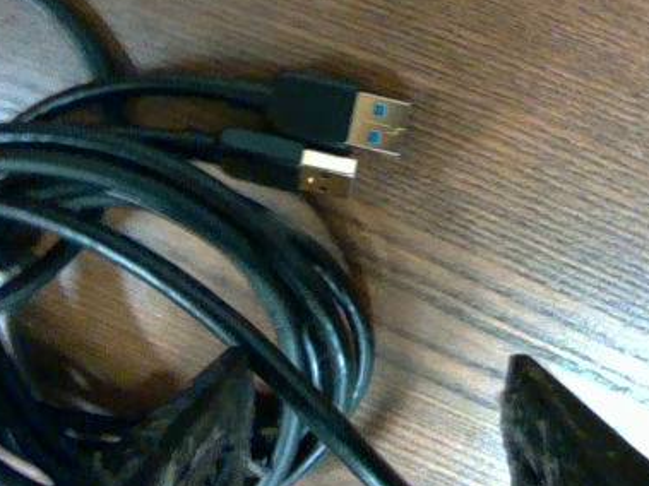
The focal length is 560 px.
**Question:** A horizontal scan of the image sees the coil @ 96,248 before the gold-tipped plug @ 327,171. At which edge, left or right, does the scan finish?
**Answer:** Right.

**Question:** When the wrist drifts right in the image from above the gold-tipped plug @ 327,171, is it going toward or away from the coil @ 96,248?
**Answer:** Away from.

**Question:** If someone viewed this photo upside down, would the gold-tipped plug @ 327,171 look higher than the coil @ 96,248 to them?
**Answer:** No.

